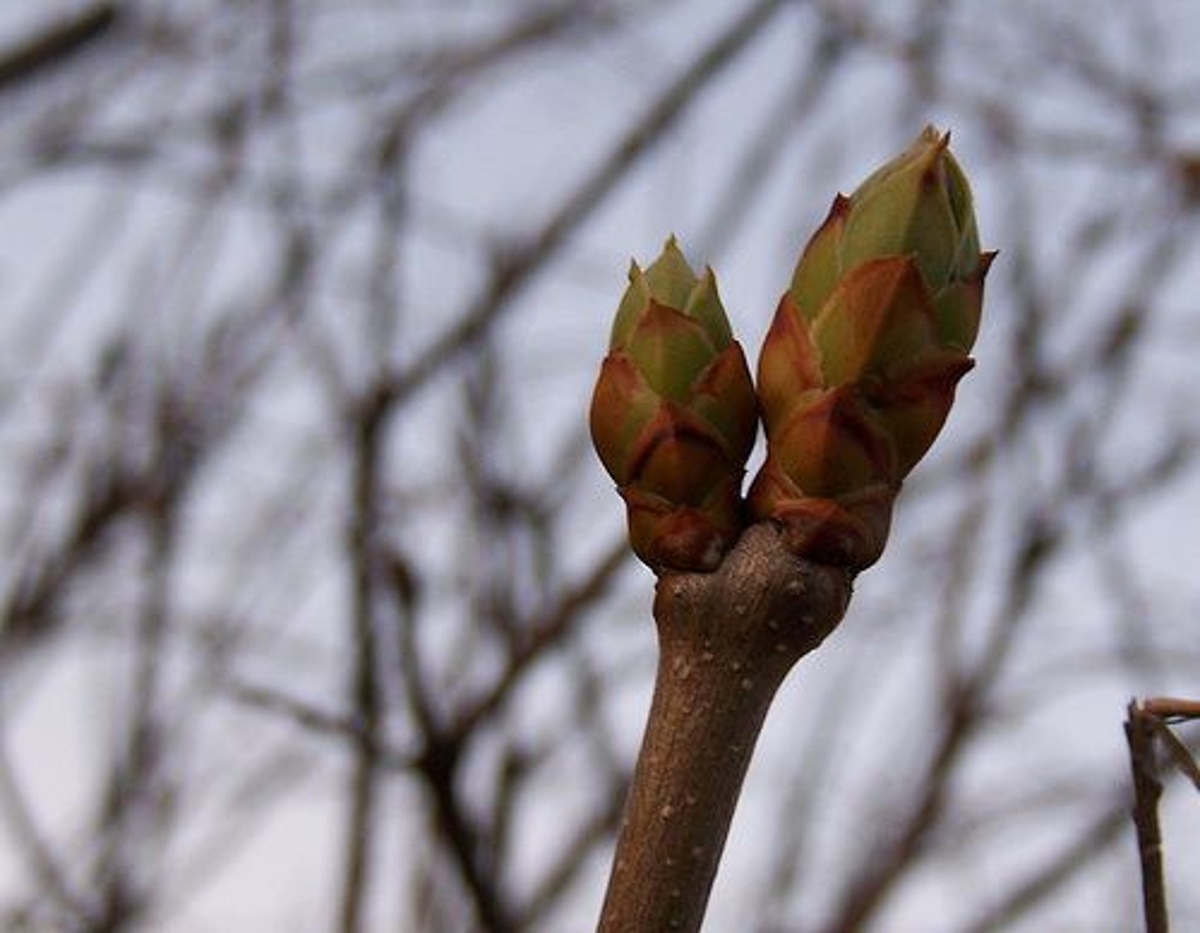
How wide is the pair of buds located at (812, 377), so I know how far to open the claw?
Maybe 0.016 m.
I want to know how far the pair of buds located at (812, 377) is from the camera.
Roughly 0.082 m from the viewpoint.
